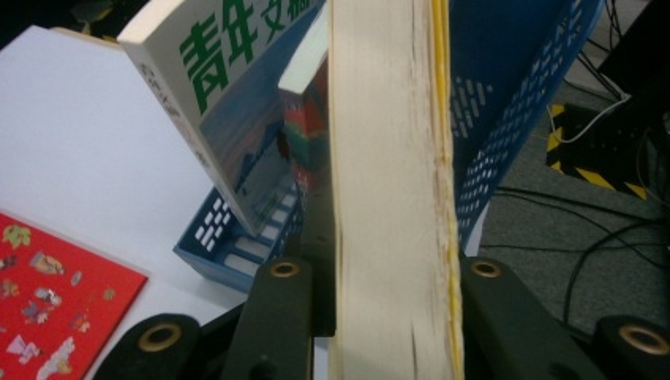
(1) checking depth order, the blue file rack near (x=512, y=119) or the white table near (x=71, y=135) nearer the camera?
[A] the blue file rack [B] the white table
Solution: [A]
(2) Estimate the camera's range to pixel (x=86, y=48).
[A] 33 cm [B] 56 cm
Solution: [B]
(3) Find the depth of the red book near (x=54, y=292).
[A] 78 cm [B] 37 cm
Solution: [B]
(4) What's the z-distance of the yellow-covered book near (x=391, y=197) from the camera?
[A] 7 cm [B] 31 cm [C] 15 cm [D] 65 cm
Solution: [A]
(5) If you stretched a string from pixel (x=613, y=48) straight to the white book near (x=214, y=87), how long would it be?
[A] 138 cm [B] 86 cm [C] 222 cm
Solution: [A]
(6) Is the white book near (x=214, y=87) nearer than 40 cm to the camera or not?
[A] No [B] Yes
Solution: [B]
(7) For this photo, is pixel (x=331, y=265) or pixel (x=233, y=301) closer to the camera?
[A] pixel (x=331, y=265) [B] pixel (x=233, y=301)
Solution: [A]
